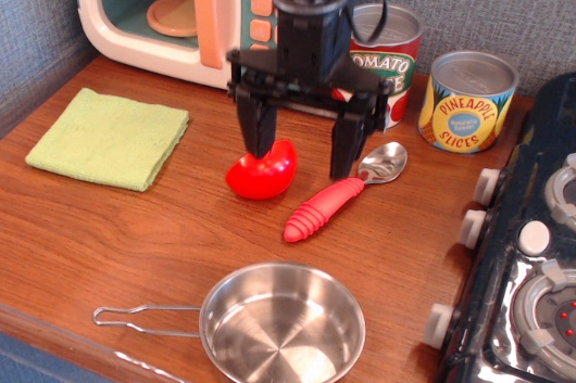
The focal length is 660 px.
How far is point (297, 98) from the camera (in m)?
0.392
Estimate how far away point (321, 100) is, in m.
0.390
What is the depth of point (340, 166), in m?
0.399
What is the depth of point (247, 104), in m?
0.401
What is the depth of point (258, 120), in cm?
40.9
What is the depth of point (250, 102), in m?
0.399
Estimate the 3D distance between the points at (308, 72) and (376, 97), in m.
0.041
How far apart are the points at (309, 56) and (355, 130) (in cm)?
4.9
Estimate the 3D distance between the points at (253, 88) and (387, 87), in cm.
8.0
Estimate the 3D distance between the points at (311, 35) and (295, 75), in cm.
2.8
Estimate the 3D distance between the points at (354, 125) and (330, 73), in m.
0.033
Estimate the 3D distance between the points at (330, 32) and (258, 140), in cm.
8.8
